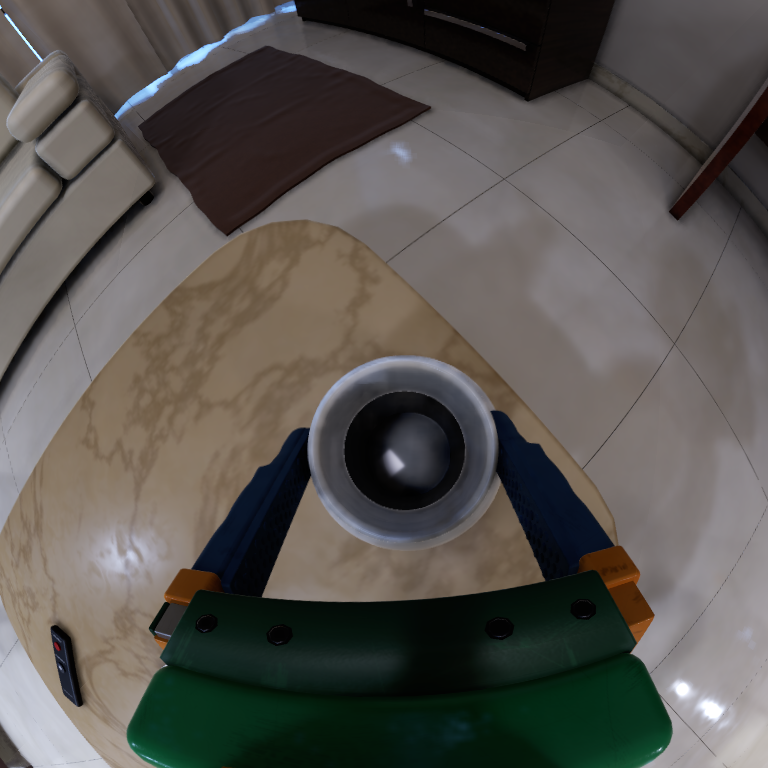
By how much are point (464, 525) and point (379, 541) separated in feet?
0.172

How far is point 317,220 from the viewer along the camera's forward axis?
786mm

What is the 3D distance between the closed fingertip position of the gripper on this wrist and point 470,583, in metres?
0.215

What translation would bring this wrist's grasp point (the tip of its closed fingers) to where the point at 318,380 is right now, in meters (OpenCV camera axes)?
(-0.071, -0.028, 0.173)

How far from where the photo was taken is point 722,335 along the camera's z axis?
0.639m

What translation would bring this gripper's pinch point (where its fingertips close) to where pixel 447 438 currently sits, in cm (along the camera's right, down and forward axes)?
(5.0, 2.4, 14.3)

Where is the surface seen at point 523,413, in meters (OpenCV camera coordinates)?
(0.133, 0.028, 0.316)

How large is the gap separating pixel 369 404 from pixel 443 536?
5.17 inches

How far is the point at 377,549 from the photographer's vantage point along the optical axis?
30.0 centimetres

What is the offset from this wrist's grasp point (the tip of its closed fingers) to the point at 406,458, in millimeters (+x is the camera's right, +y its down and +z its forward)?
(13, 42, 143)

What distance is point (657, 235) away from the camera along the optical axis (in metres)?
0.714

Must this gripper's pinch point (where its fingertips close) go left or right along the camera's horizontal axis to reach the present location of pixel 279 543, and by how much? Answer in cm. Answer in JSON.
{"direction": "left", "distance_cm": 4.2}

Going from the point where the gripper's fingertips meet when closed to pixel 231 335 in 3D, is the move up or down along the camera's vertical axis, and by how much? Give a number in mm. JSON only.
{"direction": "up", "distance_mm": 78}

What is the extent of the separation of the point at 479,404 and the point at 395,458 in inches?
7.42

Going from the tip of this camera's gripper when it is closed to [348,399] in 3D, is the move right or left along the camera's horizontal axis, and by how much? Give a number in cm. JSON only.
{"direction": "left", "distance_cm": 2.2}

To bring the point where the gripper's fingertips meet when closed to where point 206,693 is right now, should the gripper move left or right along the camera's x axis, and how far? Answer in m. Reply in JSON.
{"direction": "left", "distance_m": 0.034}

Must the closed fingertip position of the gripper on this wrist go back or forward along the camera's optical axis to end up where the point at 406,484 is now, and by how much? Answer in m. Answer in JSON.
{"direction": "forward", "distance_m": 0.138}

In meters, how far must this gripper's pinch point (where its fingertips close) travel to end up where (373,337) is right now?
0.192

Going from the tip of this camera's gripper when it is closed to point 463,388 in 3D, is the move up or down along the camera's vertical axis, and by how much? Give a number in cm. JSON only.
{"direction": "up", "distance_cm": 2.3}

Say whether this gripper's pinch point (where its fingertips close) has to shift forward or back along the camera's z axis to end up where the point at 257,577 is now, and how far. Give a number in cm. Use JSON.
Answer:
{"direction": "back", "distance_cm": 8.0}
